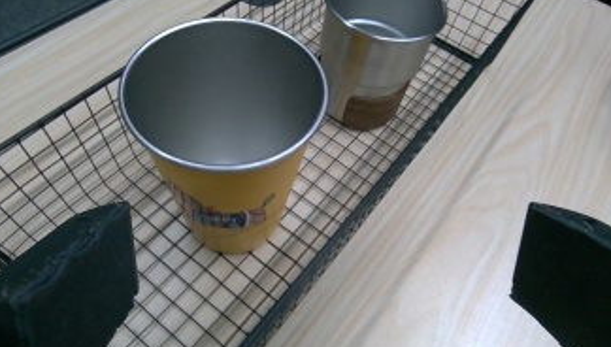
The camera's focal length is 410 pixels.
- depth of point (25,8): 1.347 metres
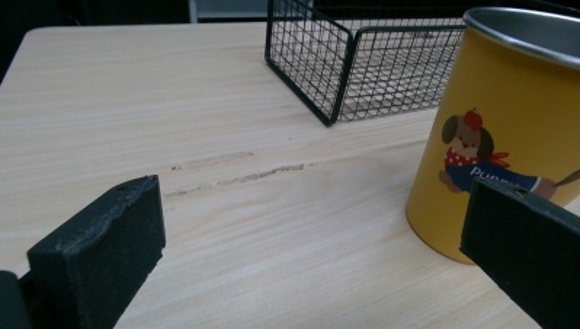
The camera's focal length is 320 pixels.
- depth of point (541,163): 0.121 metres
